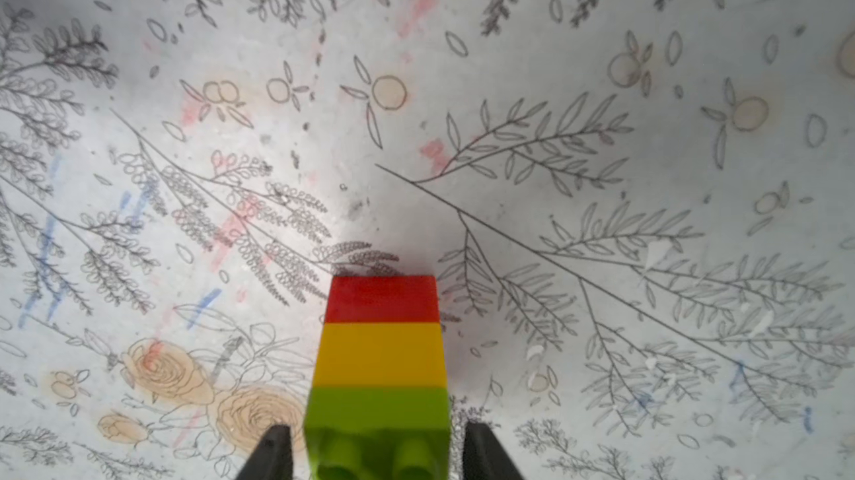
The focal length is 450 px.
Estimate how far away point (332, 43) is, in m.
0.105
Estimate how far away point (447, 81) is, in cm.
10.8
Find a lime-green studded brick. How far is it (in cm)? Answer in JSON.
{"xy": [376, 433], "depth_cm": 9.3}
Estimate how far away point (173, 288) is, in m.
0.141
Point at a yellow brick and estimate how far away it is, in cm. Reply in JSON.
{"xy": [372, 353], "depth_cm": 11.0}
